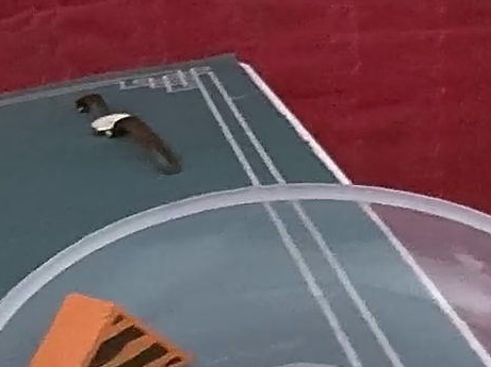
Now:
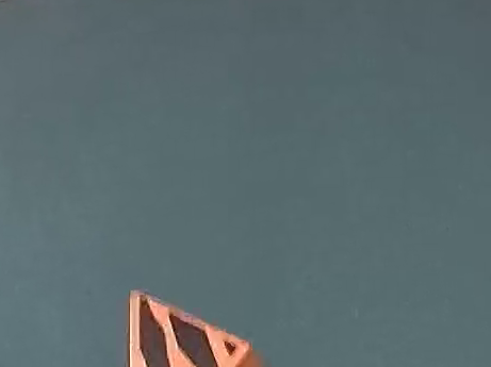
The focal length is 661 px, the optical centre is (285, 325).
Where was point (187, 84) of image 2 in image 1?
out of view
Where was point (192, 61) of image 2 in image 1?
out of view
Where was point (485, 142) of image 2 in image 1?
out of view
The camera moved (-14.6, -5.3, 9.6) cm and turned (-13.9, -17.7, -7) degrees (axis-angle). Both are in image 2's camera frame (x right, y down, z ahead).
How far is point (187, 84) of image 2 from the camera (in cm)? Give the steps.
Match in image 1: out of view, so can't triangulate
Estimated depth: about 30.1 cm
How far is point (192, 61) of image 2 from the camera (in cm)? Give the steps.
Match in image 1: out of view, so can't triangulate
Estimated depth: about 31.9 cm
